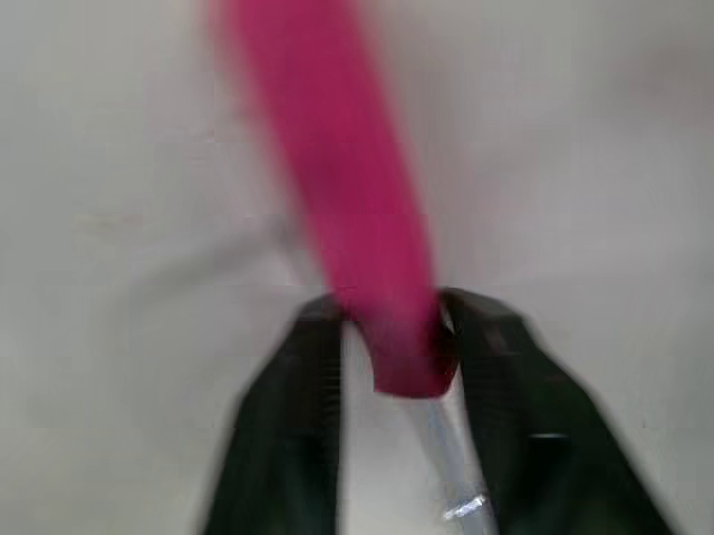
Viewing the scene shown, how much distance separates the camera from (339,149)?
0.075 m

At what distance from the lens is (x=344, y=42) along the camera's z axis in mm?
68

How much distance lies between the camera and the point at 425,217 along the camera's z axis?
0.282ft

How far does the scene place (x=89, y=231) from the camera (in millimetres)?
87

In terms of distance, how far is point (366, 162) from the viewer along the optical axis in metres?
0.076

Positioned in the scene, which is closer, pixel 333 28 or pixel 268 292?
pixel 333 28

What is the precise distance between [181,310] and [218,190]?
3.0 cm

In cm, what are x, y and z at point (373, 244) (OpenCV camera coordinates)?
(0.3, -0.5, 8.1)

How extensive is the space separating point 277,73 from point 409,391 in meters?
0.066

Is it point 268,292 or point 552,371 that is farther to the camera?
point 268,292

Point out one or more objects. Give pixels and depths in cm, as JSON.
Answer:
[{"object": "handle", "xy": [334, 167], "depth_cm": 7.6}]

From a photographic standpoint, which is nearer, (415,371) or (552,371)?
(552,371)

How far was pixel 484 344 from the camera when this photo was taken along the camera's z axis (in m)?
0.072

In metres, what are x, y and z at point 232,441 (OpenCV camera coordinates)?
(-0.018, 0.025, 0.062)

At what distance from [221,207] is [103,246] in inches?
1.07

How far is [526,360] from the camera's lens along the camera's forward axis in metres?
0.068

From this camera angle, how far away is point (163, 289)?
9.3 centimetres

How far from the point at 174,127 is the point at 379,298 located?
1.92 inches
